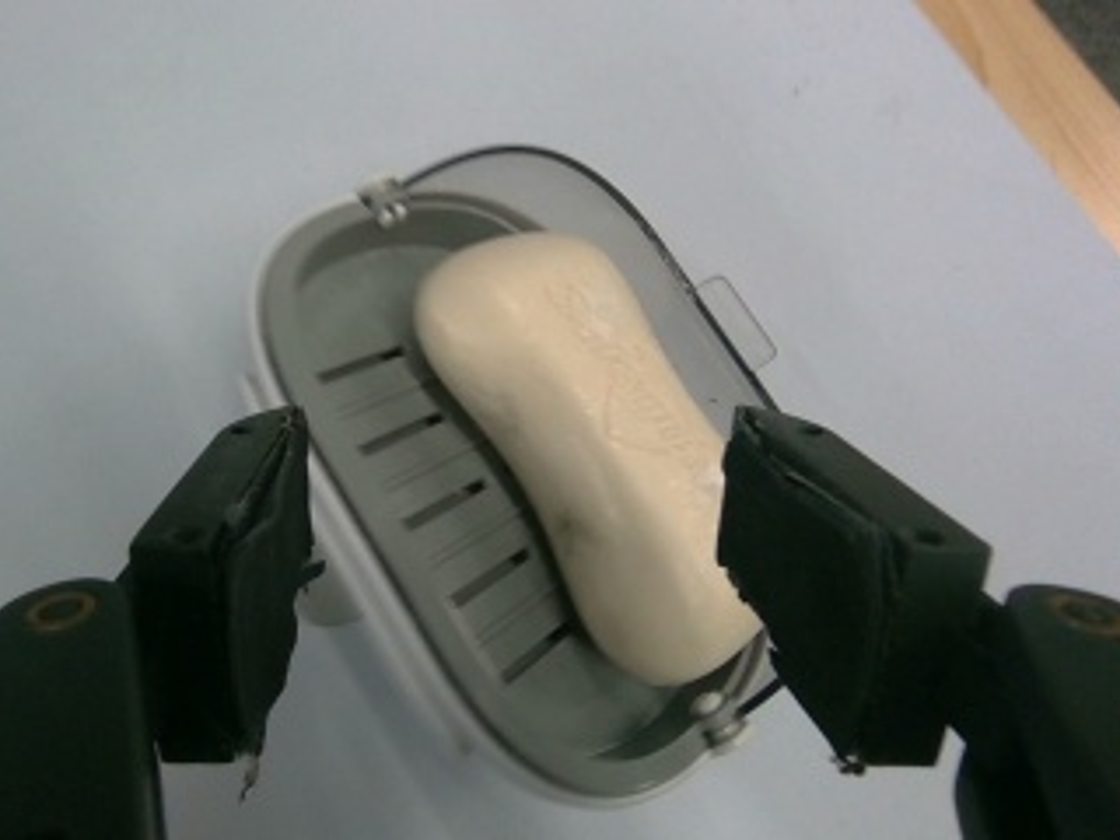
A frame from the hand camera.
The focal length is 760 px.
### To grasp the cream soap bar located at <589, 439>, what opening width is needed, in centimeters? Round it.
4 cm

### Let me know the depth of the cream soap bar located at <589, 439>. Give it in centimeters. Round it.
14 cm

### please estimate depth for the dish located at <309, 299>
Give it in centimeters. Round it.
15 cm

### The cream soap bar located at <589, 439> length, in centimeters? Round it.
9 cm

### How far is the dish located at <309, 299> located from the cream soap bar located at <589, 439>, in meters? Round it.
0.06 m

